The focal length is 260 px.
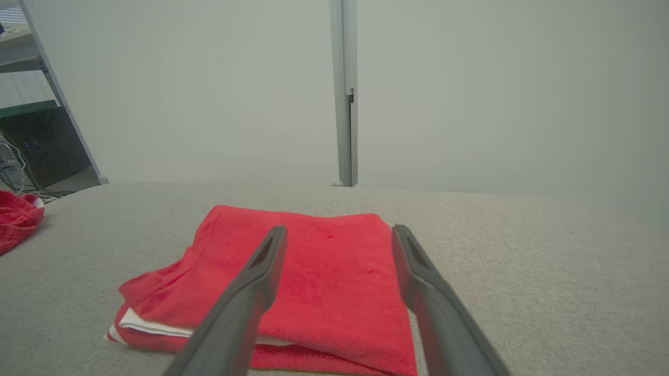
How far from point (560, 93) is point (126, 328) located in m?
0.827

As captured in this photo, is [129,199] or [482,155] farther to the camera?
[482,155]

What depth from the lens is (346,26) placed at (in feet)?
1.975

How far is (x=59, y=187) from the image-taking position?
164.3 centimetres

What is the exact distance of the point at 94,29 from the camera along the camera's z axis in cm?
73.9

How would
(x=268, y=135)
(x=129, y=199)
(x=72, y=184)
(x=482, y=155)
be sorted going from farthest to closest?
(x=72, y=184) > (x=268, y=135) > (x=482, y=155) > (x=129, y=199)

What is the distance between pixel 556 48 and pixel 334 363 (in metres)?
0.732

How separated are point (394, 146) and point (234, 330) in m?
0.699

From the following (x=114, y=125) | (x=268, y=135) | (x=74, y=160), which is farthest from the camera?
(x=74, y=160)

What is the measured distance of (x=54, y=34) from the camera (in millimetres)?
770

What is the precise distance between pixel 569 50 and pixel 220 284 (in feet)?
2.523

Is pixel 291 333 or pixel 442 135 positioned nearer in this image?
pixel 291 333

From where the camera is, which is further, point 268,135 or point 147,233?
point 268,135

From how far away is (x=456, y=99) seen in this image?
24.12 inches

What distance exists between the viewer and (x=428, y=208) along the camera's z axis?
1.222 feet

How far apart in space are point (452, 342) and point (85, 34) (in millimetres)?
1201

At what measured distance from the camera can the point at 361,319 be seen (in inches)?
6.94

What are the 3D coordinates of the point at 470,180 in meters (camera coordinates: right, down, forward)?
(0.370, -0.079, 0.698)

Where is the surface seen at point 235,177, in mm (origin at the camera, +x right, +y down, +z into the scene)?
(-336, -108, 881)

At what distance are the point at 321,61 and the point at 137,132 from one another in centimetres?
70.0

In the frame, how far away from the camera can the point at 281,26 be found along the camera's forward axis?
0.638m

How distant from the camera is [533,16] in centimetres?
50.4

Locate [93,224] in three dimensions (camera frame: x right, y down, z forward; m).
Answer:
(-0.359, 0.022, 0.375)
